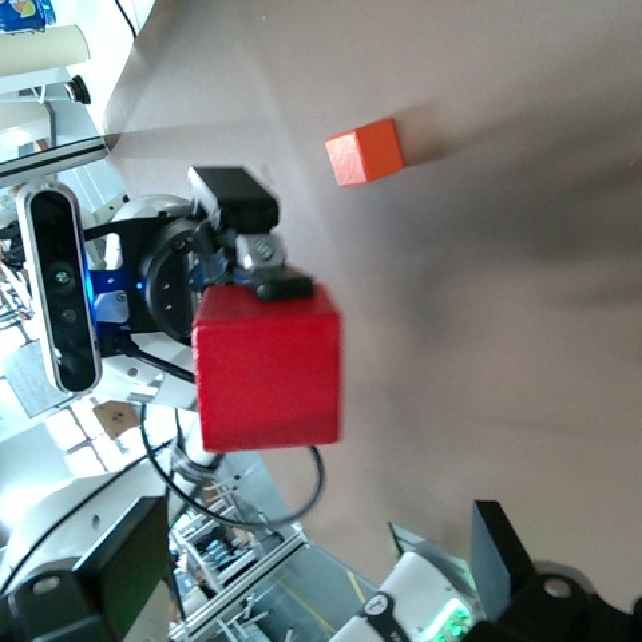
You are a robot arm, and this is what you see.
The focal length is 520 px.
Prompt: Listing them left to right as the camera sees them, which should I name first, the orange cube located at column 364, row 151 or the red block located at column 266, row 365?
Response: The red block

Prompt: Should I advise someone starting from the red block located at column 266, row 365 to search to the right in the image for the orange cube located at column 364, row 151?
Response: Yes

